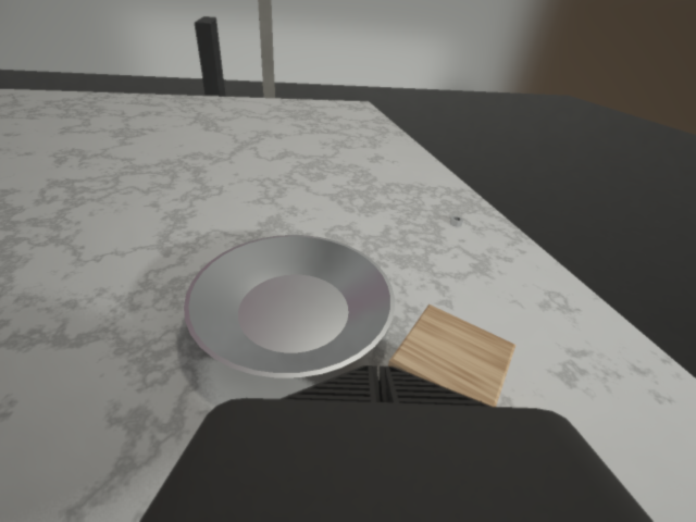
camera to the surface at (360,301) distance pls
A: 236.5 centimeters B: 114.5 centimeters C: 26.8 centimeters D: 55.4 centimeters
C
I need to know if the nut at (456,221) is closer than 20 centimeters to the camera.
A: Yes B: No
B
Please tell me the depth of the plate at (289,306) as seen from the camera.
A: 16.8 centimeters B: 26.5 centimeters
B
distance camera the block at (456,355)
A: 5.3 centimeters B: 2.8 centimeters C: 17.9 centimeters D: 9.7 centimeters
C
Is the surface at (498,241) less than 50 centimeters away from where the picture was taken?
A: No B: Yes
B
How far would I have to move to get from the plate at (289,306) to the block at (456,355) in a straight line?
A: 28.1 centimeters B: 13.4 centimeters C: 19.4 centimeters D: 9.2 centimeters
B
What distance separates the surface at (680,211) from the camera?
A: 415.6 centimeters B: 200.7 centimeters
B
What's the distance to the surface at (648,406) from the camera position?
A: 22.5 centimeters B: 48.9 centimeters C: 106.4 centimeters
A
